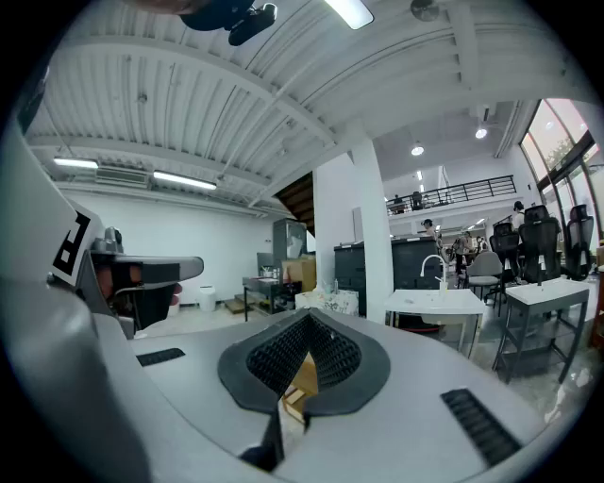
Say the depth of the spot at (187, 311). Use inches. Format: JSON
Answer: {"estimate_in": 91.4}
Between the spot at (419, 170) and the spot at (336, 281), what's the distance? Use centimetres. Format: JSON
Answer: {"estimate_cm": 605.7}
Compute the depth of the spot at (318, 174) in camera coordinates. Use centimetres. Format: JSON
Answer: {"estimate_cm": 220.2}
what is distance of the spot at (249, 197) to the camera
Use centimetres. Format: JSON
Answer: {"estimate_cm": 345.8}
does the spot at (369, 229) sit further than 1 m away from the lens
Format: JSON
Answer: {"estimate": true}
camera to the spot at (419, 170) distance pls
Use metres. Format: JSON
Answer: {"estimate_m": 4.521}
